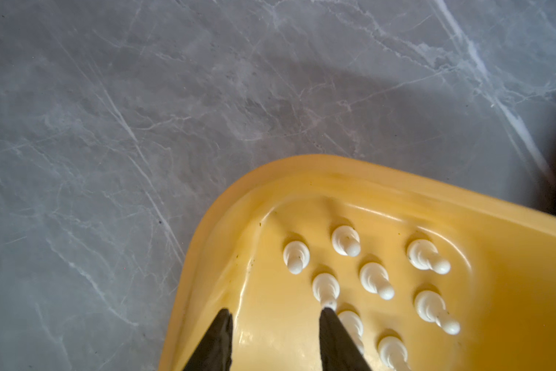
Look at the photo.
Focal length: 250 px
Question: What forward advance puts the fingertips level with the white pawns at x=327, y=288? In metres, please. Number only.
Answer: 0.039

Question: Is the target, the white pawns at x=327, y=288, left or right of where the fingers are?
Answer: right

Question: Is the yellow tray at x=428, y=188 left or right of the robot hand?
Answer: right

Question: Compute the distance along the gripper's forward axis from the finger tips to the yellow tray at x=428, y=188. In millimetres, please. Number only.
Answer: 10

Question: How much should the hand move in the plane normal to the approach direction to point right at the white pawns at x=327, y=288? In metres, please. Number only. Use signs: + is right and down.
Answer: 0.030, 0.027

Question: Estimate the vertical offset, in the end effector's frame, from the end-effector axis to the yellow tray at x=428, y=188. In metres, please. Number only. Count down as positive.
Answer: -0.049

